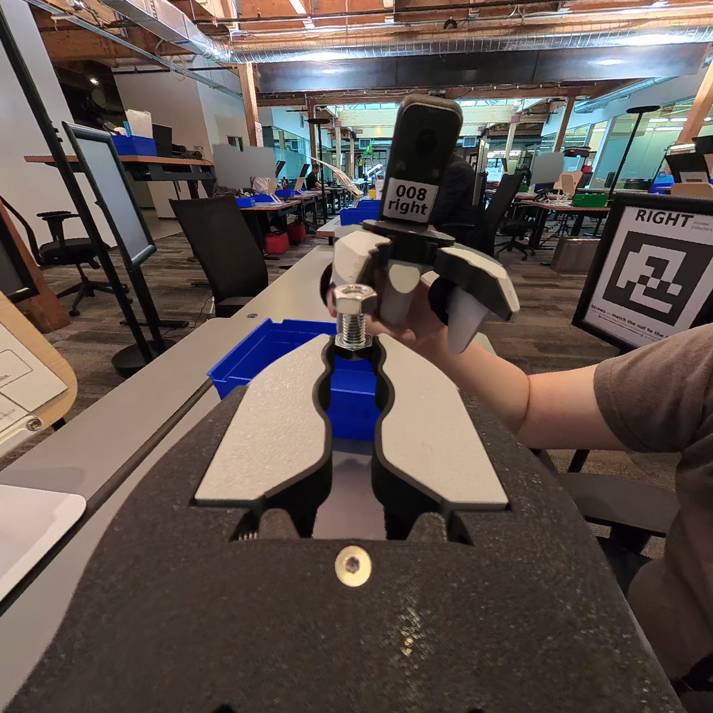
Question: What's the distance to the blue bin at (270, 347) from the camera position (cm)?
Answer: Close to 61.4 cm.

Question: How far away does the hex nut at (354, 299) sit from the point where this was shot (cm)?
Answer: Around 11.5 cm.

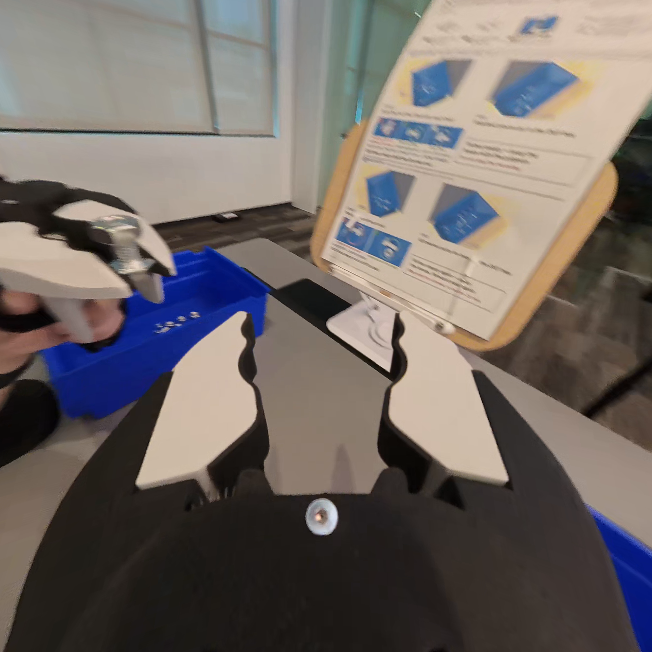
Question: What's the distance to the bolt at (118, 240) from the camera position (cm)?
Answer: Close to 12.1 cm.

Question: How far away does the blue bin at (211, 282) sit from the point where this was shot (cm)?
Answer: Around 59.3 cm.

